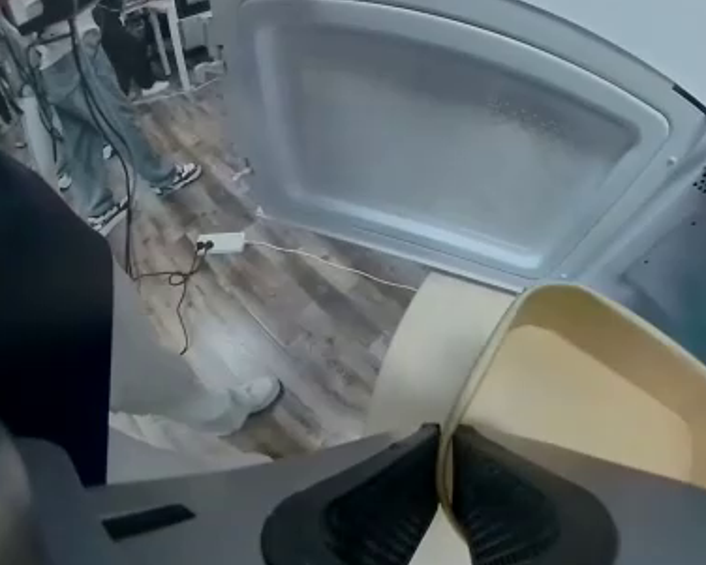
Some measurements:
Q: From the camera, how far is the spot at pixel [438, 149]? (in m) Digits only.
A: 0.203
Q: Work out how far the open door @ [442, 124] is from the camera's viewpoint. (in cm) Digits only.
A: 18.3
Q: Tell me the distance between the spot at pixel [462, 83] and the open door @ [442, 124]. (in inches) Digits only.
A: 1.4
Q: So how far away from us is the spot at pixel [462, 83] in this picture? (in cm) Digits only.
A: 15.1
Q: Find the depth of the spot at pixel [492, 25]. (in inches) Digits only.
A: 4.2
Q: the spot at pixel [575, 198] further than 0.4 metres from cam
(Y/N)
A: N
